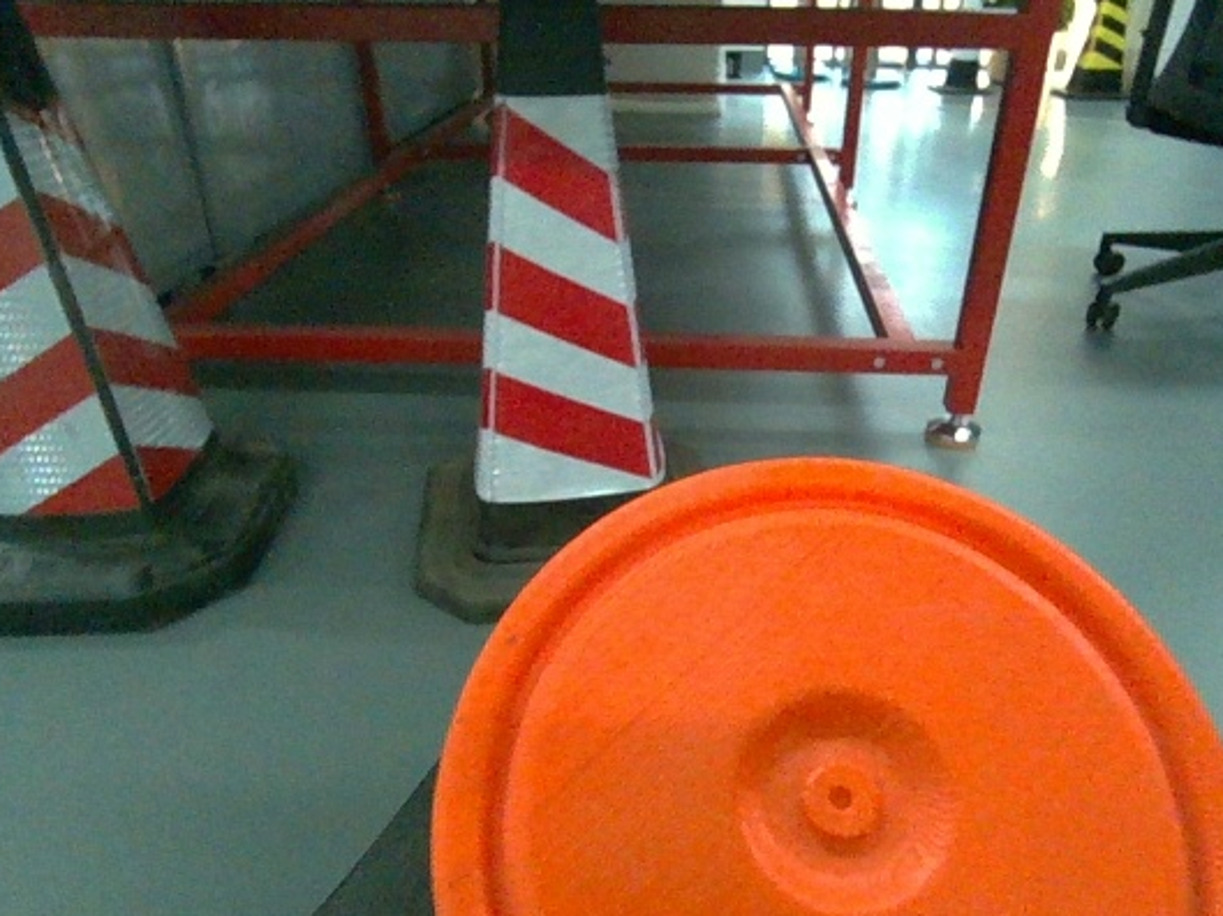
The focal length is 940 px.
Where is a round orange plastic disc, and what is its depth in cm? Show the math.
Position in the image: (821, 755)
Opposite edges: (447, 747), (1221, 747)
Size in the image = 1221 − 447 = 774 px
Actual size ≈ 5.3 cm
Distance = focal length × actual size / size in the image = 940 × 5.3 / 774 = 6.4 cm
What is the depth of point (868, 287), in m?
1.56
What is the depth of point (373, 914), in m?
0.07
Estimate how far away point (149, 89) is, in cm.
156.8
